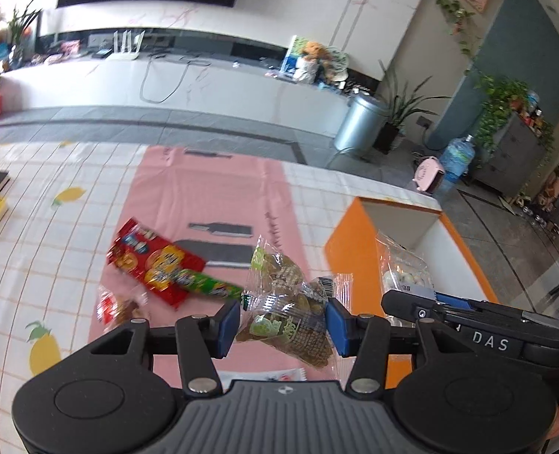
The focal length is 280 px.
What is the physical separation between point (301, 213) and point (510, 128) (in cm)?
278.8

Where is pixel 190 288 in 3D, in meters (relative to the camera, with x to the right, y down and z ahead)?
(-0.107, 0.073, 0.318)

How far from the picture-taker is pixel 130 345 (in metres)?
0.07

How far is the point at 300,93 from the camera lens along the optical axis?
5.409 feet

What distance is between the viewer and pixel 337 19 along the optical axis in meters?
1.48

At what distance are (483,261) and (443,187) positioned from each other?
0.84m

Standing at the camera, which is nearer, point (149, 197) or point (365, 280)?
point (365, 280)

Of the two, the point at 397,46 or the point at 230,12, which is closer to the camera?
the point at 230,12

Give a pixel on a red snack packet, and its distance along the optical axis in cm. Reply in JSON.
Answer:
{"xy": [150, 262], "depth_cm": 31.5}

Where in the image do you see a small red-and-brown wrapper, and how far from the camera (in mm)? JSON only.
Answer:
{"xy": [115, 306], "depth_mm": 254}

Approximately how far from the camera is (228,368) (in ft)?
0.92

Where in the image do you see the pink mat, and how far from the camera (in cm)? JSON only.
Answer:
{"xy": [210, 191], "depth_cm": 47.9}

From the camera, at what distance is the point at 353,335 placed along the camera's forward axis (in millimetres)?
98

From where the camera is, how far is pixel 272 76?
5.167 ft

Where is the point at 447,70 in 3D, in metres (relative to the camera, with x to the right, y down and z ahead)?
(1.441, -1.380, 1.793)

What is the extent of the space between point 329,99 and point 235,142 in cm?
73.5

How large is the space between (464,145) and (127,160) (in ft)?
8.58

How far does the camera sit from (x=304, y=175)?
60.7 centimetres

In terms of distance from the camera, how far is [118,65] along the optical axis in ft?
4.06

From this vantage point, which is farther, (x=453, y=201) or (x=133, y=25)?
(x=453, y=201)
